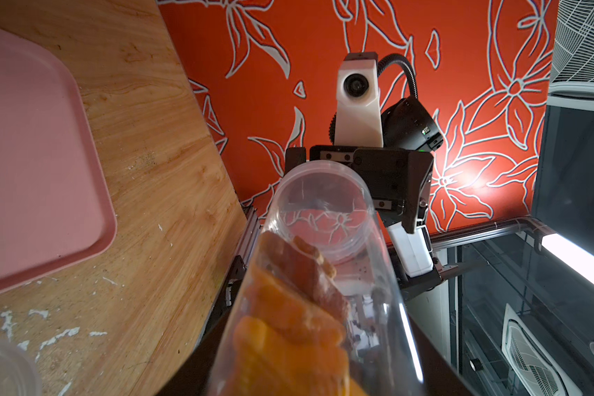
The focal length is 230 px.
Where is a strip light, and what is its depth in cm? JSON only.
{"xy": [580, 260], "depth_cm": 61.5}
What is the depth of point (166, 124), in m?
0.448
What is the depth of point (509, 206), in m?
0.800
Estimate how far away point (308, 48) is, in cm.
61.5
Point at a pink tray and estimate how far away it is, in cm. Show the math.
Location: (43, 213)
Endpoints: (44, 49), (44, 274)
Span in the image = 274 − 49 = 225 px
Real span ≈ 22.5 cm
Distance = focal length × real span ÷ span in the image = 230 × 22.5 ÷ 225 = 23.0 cm
